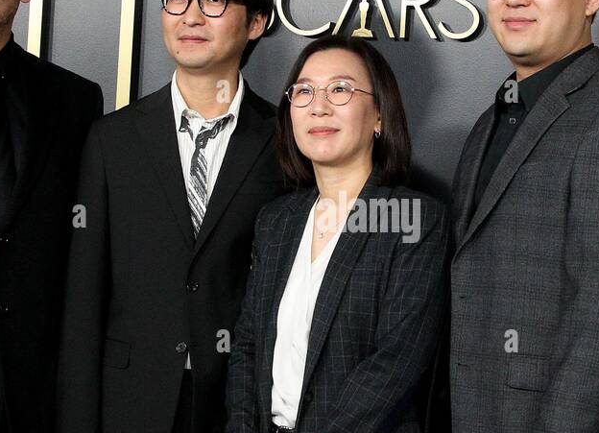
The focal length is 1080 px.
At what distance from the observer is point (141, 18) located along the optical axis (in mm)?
3785

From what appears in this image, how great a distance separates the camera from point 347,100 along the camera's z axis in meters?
2.69

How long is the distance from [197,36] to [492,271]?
1041 millimetres

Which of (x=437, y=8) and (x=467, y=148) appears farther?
(x=437, y=8)

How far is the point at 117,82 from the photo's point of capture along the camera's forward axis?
12.4 feet

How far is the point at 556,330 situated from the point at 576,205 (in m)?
0.29

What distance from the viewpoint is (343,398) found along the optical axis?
2500mm

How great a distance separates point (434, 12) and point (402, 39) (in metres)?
0.14

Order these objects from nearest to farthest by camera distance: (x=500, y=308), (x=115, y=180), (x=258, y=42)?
(x=500, y=308)
(x=115, y=180)
(x=258, y=42)

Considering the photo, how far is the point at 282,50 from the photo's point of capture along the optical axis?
3649 mm

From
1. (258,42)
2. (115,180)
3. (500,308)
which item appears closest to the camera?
(500,308)

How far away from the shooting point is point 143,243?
2854mm

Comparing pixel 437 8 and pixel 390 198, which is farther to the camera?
pixel 437 8

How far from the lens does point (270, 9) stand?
3.10 m

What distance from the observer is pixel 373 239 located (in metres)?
2.61

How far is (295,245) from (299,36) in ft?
3.80

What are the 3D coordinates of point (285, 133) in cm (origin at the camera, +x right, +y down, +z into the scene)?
(-4, -22, 283)

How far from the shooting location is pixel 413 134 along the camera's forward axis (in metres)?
3.53

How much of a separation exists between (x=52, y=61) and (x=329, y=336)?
6.09ft

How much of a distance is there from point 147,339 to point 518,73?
1.18 metres

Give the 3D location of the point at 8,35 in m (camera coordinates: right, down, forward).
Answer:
(-0.82, -0.51, 3.14)

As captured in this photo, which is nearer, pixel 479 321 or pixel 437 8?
pixel 479 321

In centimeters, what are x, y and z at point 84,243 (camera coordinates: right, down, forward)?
(-56, 7, 287)
